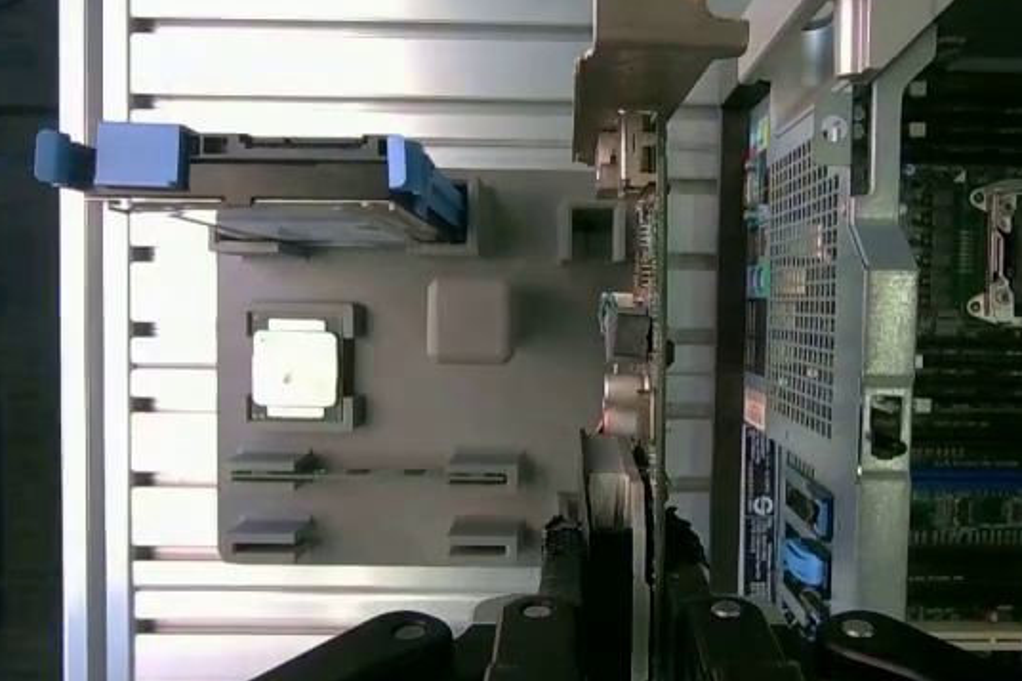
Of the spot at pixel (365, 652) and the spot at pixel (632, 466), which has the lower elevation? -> spot at pixel (632, 466)
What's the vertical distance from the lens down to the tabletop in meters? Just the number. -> 0.397
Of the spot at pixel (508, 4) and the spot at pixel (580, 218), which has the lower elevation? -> spot at pixel (508, 4)
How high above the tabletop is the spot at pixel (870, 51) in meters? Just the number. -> 0.162
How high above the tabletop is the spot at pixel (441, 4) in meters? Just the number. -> 0.000
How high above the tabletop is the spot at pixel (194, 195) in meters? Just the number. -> 0.154
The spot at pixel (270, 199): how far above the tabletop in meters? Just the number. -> 0.155
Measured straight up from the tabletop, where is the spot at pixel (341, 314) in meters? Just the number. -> 0.017
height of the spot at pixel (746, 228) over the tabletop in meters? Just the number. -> 0.016
